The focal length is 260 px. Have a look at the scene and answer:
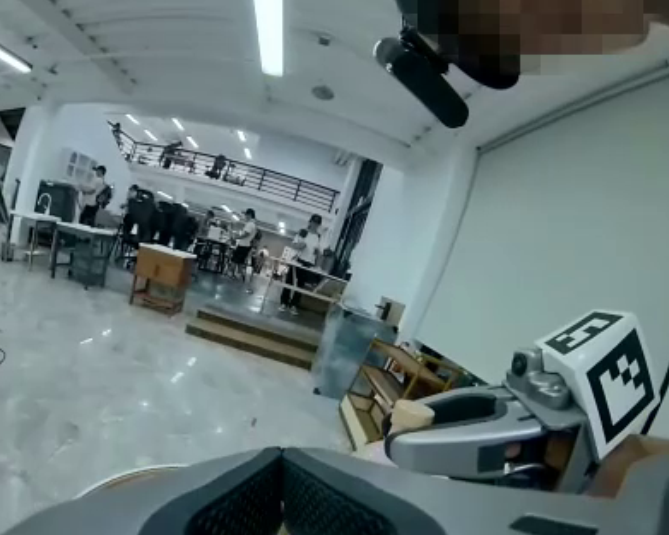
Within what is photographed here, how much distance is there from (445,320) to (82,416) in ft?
8.030

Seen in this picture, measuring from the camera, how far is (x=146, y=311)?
7.951 ft

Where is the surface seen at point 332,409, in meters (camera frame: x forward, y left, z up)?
(1.910, -0.023, -1.142)

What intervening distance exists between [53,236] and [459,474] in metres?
4.325

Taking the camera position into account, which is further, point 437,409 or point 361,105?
point 361,105

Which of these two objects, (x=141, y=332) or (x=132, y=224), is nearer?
(x=141, y=332)

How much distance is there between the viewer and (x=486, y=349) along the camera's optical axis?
1523mm

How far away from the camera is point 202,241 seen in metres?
4.274

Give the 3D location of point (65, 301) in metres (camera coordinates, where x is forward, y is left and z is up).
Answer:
(1.776, 2.722, -0.213)

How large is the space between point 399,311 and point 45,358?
2.784 meters

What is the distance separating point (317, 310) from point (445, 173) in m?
2.713

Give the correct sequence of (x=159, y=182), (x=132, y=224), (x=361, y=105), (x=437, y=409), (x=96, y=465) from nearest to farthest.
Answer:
(x=437, y=409), (x=96, y=465), (x=361, y=105), (x=132, y=224), (x=159, y=182)

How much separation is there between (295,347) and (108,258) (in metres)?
2.816

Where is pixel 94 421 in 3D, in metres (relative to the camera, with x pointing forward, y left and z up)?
(0.760, 1.139, -0.709)

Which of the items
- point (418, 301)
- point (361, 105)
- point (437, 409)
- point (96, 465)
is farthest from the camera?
point (361, 105)

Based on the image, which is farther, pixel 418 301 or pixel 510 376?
pixel 418 301

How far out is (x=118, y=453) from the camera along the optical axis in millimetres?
676

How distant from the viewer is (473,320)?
1.737 metres

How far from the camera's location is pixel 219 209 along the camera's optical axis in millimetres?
4644

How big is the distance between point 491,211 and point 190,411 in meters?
2.508

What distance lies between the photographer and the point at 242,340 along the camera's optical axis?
2491 mm

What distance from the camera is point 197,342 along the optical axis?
2.198 m

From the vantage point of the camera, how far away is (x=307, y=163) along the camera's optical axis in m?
4.719
